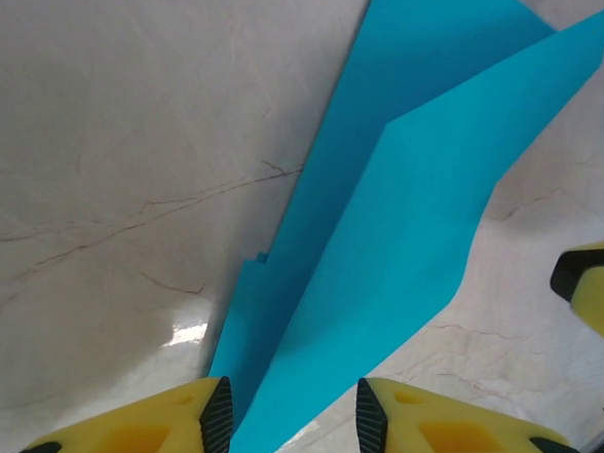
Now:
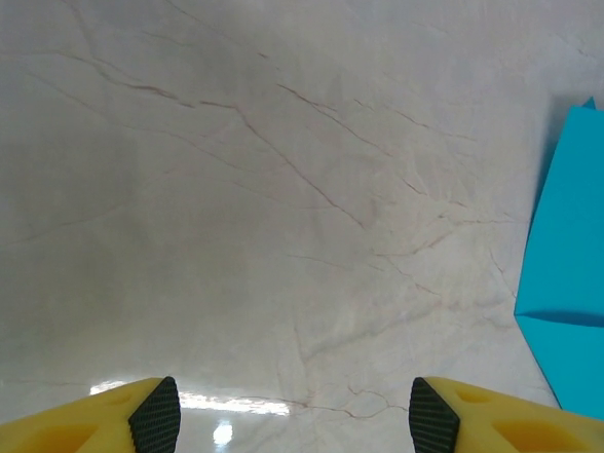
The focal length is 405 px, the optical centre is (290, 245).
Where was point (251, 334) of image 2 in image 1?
out of view
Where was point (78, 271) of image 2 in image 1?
out of view
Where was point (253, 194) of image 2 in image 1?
out of view
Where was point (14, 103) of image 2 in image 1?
out of view
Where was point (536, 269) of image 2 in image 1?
[275, 256]
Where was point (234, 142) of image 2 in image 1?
out of view
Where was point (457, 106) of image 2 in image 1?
out of view
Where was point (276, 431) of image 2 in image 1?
out of view
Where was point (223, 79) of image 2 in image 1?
out of view
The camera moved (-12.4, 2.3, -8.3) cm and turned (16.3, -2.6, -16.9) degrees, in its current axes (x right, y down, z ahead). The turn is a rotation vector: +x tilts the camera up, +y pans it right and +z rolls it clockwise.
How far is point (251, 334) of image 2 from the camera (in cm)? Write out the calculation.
Same point in image 1: out of view, so can't triangulate
Depth by eye ≈ 13.0 cm
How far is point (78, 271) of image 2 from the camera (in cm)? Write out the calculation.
Same point in image 1: out of view, so can't triangulate
Depth by eye ≈ 10.5 cm
